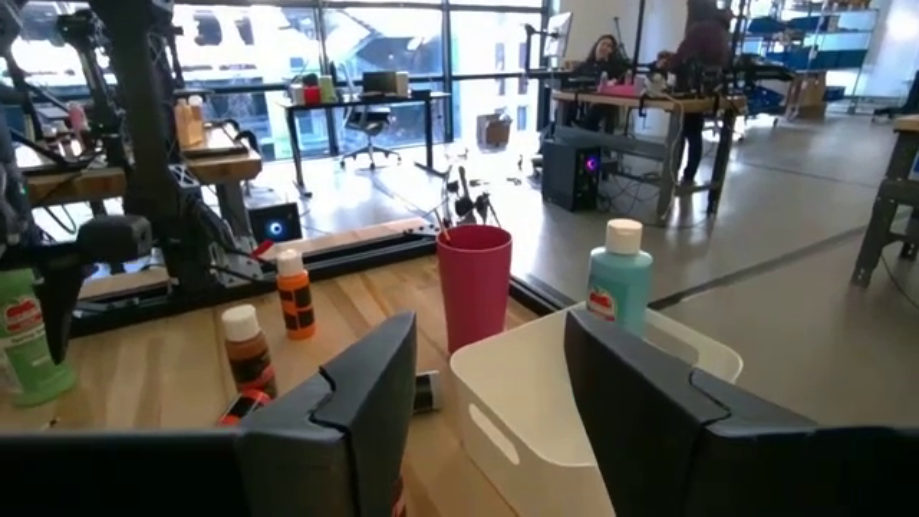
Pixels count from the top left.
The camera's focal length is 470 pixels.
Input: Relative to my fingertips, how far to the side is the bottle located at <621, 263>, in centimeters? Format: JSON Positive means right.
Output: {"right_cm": 12.0}
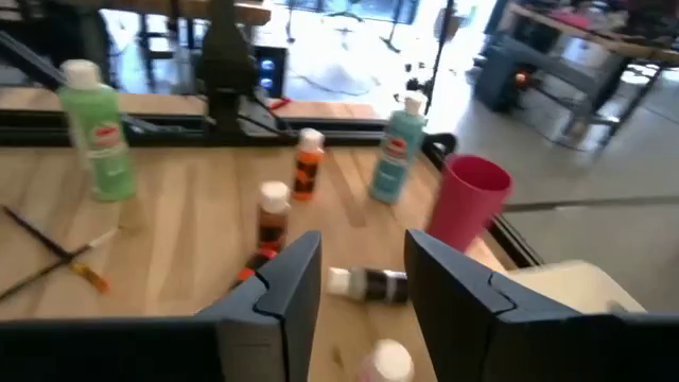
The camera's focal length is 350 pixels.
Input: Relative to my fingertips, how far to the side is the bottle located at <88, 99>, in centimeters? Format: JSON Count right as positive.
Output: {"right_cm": -26.6}
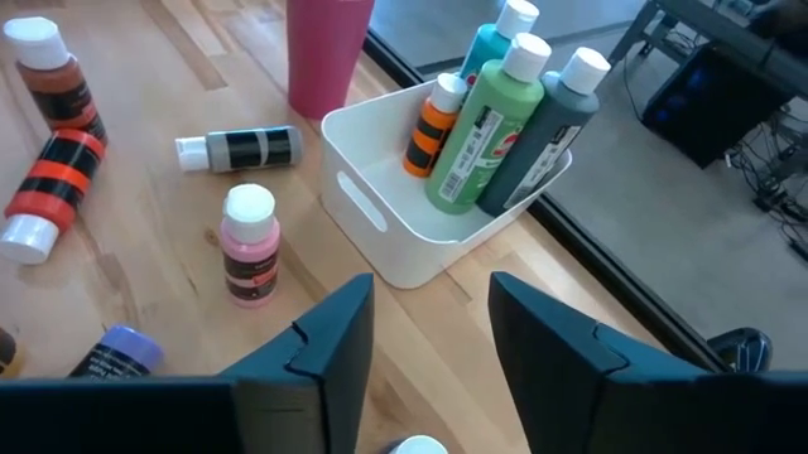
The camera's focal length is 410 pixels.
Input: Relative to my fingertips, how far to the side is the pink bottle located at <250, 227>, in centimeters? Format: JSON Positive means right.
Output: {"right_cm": -9.1}
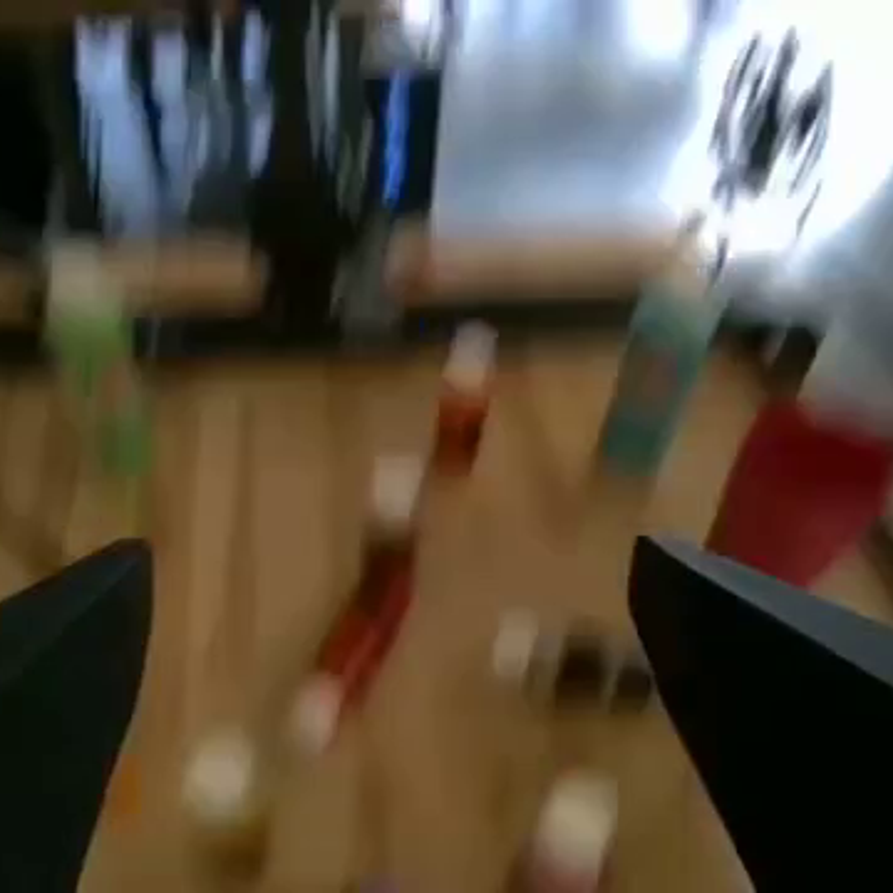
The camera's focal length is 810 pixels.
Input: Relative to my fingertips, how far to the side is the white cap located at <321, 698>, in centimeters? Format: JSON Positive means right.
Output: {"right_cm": -1.9}
